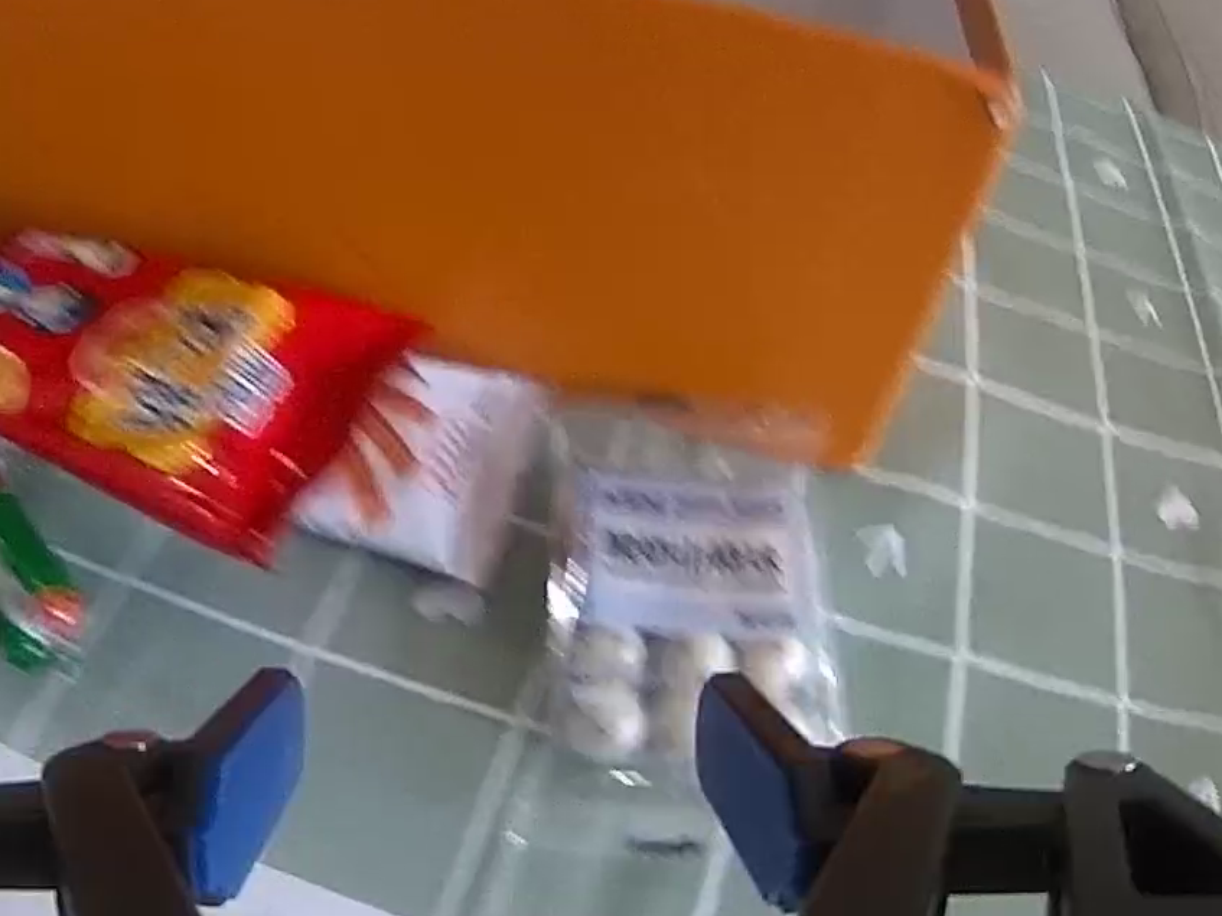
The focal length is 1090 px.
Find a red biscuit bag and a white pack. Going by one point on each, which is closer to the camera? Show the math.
Red biscuit bag: at (159, 372), depth: about 22.8 cm
White pack: at (433, 475), depth: about 25.3 cm
Compare the depths: 22.8 < 25.3
Closer: red biscuit bag
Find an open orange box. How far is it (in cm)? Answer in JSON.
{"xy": [406, 142], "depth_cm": 23.4}
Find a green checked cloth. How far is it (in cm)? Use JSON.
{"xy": [1167, 475], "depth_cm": 28.6}
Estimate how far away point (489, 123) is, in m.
0.23
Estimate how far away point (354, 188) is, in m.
0.25
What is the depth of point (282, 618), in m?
0.23
